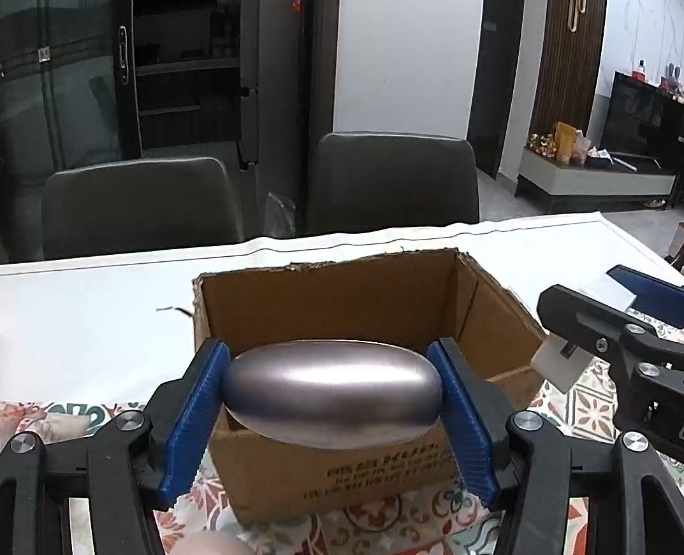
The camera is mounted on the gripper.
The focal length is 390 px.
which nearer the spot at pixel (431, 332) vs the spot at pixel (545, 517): the spot at pixel (545, 517)
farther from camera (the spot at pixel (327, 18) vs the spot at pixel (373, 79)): the spot at pixel (373, 79)
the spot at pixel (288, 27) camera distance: 126 centimetres
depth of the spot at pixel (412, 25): 118 centimetres
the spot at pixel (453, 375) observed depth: 10 centimetres
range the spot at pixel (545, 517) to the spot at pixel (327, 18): 138 centimetres
